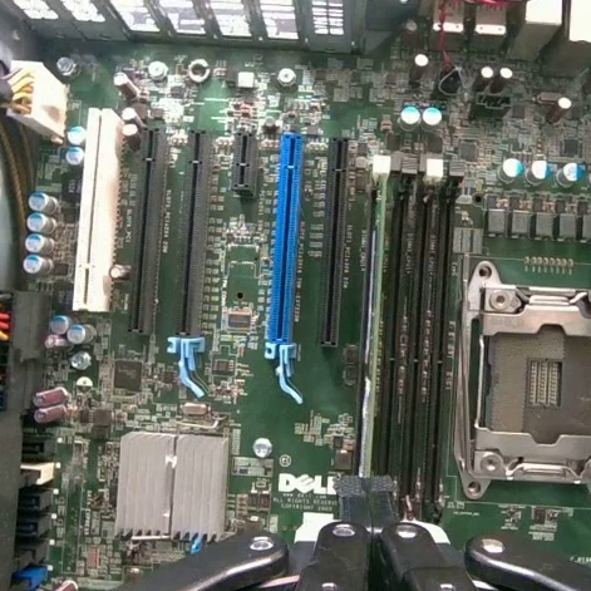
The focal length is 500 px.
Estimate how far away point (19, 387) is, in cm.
20.1
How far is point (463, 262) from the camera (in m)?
0.217
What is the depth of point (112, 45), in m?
0.225
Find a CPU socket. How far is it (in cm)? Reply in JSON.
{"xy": [546, 360], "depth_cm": 21.7}
